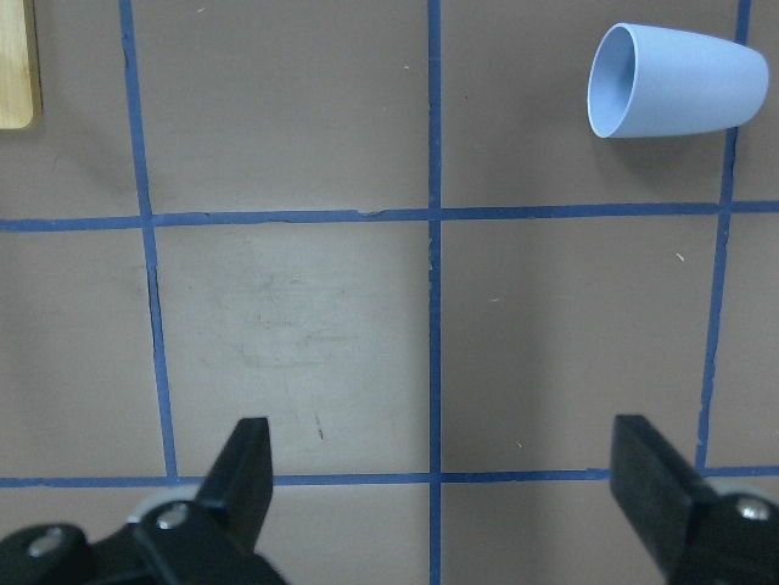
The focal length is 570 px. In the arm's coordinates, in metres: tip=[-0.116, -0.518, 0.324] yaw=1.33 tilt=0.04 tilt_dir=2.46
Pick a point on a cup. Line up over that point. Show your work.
Cup: pixel (661, 82)
Going straight down, the gripper lands at: (416, 270)
Gap right in the picture ≈ 0.163 m
Gap up in the picture ≈ 0.134 m
Picture right, in the arm's axes = (cos(yaw), sin(yaw)) = (cos(1.33), sin(1.33)) = (0.238, 0.971)
Picture up, in the arm's axes = (-sin(yaw), cos(yaw)) = (-0.971, 0.238)
Move = gap right × picture right + gap up × picture up = 0.163 × (0.238, 0.971) + 0.134 × (-0.971, 0.238) = (-0.091, 0.190) m
New position = tip + move = (-0.116, -0.518) + (-0.091, 0.190) = (-0.207, -0.328) m
Distance to move = √((-0.091)² + 0.190²) = 0.211 m
Lined up before moving (within 0.02 m)? 0.211 ≥ 0.02, so no
